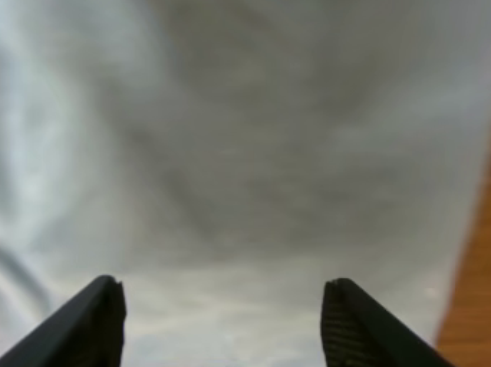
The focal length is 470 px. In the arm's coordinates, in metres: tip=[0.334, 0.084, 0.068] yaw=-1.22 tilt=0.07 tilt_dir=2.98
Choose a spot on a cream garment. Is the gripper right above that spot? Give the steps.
Cream garment: pixel (162, 95)
Spot straight below the gripper: (229, 130)
Error right in the picture ≈ -0.022 m
Error up in the picture ≈ 0.012 m
Picture right, in the arm's axes = (cos(yaw), sin(yaw)) = (cos(-1.22), sin(-1.22)) = (0.344, -0.939)
Picture up, in the arm's axes = (-sin(yaw), cos(yaw)) = (0.939, 0.344)
Move = error right · picture right + error up · picture up = -0.022 · (0.344, -0.939) + 0.012 · (0.939, 0.344) = (0.004, 0.025) m
Target = tip + move = (0.334, 0.084) + (0.004, 0.025) = (0.338, 0.109) m
Distance to move = √(0.004² + 0.025²) = 0.025 m
Lined up (within 0.02 m)? 0.025 ≥ 0.02, so no
